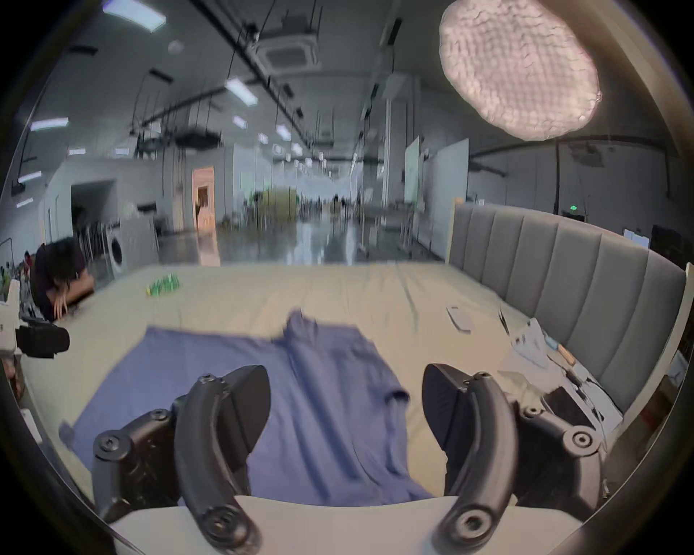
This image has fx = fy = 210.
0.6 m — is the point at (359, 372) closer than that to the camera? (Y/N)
Y.
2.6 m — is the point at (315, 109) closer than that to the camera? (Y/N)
N.
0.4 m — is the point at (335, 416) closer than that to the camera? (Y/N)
Y.
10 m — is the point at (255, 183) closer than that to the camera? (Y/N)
Y.
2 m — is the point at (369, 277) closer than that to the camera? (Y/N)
Y.
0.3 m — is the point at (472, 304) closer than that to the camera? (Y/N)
N.
